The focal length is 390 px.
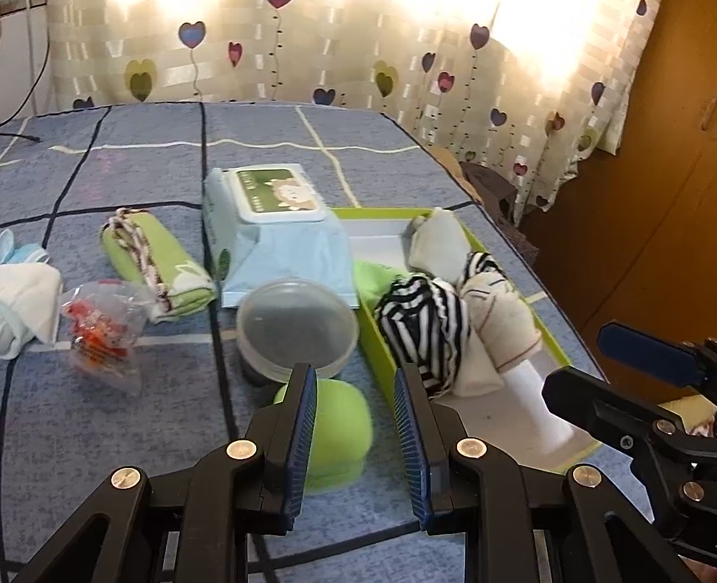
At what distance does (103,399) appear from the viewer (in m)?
0.201

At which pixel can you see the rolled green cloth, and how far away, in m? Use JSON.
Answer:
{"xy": [157, 258], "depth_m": 0.256}

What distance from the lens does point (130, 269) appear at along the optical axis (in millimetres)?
248

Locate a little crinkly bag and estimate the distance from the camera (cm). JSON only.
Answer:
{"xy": [103, 327], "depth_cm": 20.7}

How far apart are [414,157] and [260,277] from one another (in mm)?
381

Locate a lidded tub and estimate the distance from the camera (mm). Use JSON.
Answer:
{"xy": [298, 324], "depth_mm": 219}

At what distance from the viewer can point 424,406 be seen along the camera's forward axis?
9.7 centimetres

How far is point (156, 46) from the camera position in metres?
0.463

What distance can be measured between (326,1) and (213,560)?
2.423ft

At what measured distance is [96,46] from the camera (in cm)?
42.7

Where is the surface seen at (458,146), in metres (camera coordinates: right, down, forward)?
(0.264, -0.378, 0.937)

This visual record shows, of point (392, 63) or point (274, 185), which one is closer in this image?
point (274, 185)

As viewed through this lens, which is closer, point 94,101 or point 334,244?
point 334,244

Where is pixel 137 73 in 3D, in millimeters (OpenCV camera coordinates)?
(-363, -356, 485)

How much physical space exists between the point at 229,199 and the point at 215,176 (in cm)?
5.3

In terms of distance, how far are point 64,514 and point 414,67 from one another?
82.8cm

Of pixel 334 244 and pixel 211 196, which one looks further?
pixel 211 196

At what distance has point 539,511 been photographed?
0.209 ft

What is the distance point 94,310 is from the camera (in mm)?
210

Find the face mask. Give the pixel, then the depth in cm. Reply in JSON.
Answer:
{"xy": [19, 305], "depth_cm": 18.2}

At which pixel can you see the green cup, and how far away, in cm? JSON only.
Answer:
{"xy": [339, 434], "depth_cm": 17.6}

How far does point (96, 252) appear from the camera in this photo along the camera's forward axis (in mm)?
282

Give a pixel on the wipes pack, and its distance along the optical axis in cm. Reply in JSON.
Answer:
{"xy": [279, 233], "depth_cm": 25.4}
